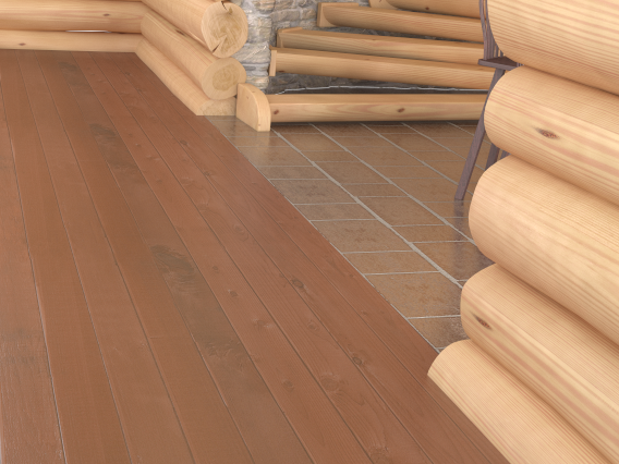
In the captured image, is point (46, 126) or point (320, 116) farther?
point (320, 116)

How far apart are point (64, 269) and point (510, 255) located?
6.94 ft

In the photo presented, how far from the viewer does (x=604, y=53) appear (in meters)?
2.79

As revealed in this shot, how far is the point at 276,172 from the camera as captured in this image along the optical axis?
630 centimetres

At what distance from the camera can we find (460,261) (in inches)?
196

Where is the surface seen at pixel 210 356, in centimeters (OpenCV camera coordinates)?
(-38, 48, 369)

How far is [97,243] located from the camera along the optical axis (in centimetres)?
476

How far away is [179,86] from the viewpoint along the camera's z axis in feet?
27.4

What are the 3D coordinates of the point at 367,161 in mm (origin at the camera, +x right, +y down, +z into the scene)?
(402, -484, 6776)

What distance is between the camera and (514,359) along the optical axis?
3.30 metres

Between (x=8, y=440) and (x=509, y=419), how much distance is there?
164 centimetres

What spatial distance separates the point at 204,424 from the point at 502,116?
146 cm

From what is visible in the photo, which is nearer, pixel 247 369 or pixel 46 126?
pixel 247 369

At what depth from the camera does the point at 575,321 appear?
3147 millimetres

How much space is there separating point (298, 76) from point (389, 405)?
6.04 m

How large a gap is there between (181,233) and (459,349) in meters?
1.88

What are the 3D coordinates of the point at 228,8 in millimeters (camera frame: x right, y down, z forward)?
(-622, -1701, 7459)

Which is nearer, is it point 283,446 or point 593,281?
point 593,281

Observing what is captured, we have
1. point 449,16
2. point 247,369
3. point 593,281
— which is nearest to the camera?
point 593,281

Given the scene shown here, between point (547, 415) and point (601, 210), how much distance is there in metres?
0.70

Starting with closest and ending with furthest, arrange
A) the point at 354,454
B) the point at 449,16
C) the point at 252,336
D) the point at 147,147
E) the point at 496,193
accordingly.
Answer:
the point at 354,454 < the point at 496,193 < the point at 252,336 < the point at 147,147 < the point at 449,16

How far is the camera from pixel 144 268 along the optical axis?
4501mm

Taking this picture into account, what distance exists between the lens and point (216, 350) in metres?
3.75
